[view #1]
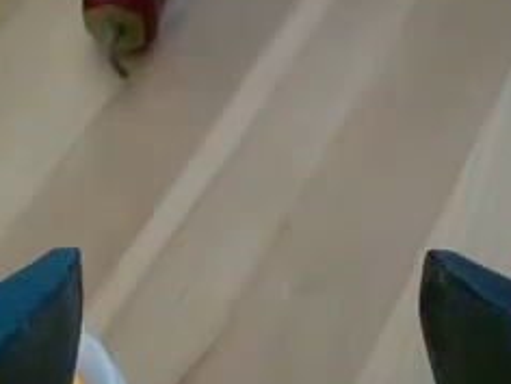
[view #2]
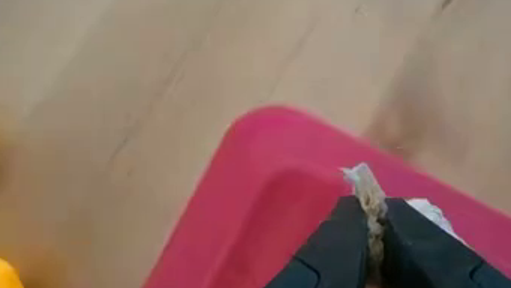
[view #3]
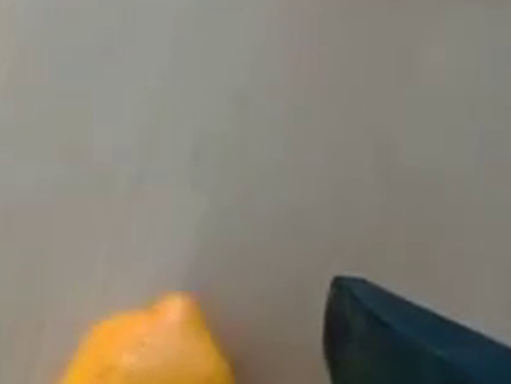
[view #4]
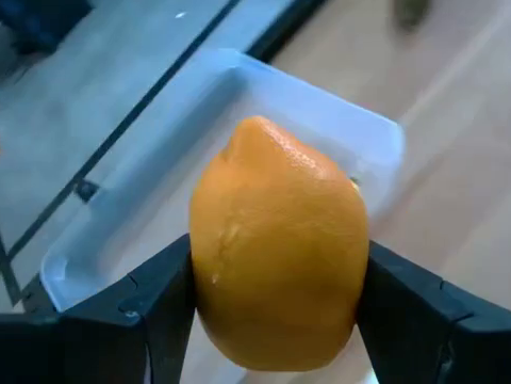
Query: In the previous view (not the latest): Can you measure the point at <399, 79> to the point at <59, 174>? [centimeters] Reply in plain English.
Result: Close to 11.0 cm.
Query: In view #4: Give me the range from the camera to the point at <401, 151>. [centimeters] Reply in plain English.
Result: Looks like 27.9 cm.
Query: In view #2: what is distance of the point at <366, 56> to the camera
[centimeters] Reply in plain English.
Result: 23.1 cm or so.
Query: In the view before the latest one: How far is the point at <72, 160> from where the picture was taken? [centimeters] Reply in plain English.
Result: Close to 25.4 cm.
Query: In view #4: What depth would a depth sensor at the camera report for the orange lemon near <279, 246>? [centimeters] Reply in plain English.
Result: About 8.0 cm.
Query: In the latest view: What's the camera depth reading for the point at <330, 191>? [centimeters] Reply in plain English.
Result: 8.4 cm or so.
